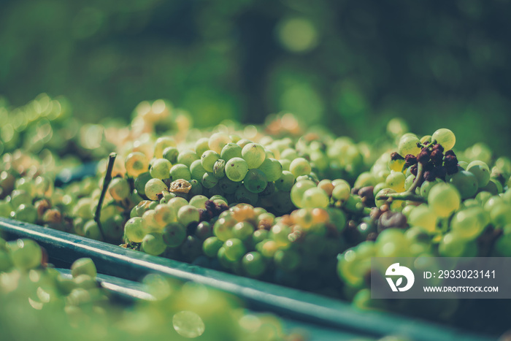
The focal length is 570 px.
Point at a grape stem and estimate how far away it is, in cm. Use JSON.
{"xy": [104, 190], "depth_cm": 31.5}
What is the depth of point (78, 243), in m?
0.288
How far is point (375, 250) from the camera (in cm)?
23.1
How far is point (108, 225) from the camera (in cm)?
32.1
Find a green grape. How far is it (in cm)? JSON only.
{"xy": [469, 223], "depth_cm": 23.4}
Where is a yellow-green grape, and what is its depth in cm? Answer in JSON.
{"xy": [444, 199], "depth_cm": 24.2}
